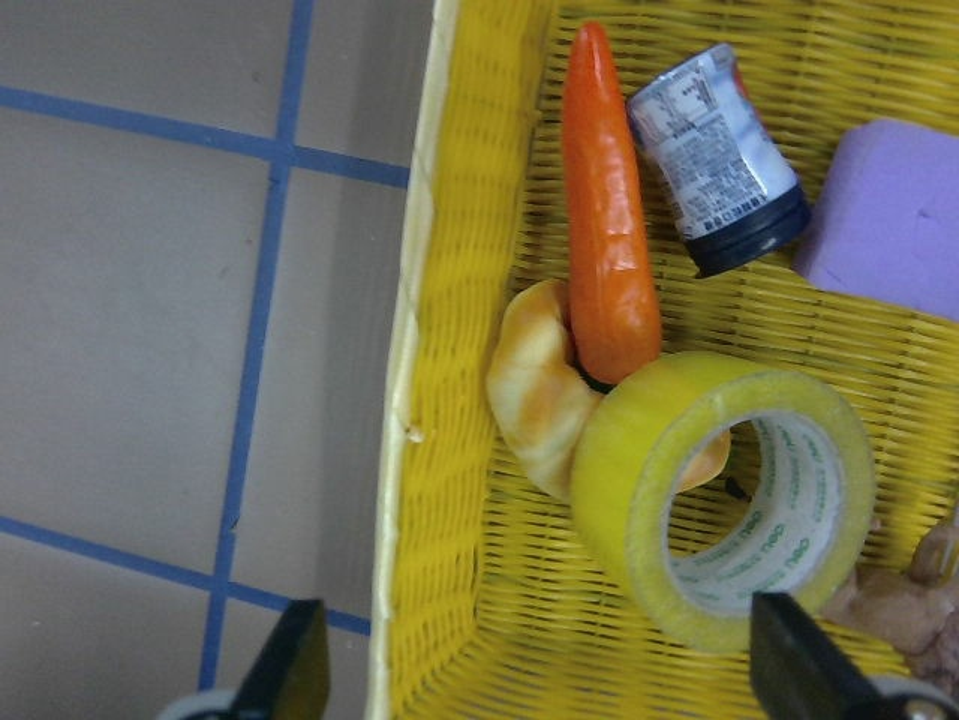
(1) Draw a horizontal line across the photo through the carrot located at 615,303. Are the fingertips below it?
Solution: Yes.
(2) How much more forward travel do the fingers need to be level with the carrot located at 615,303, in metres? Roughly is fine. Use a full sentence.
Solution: Projected onto the approach axis, the distance from the fingertips to the carrot located at 615,303 comes to 0.13 metres.
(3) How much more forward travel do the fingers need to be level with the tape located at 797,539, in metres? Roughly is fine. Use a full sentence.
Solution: Projected onto the approach axis, the distance from the fingertips to the tape located at 797,539 comes to 0.12 metres.
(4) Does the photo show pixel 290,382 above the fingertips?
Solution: Yes.
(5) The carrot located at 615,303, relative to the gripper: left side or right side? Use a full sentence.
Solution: Relative to my fingers, the carrot located at 615,303 is on my right.
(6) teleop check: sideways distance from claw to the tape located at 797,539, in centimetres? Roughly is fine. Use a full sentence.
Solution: The left-right offset of the tape located at 797,539 with respect to the end effector is 12 centimetres to the right.
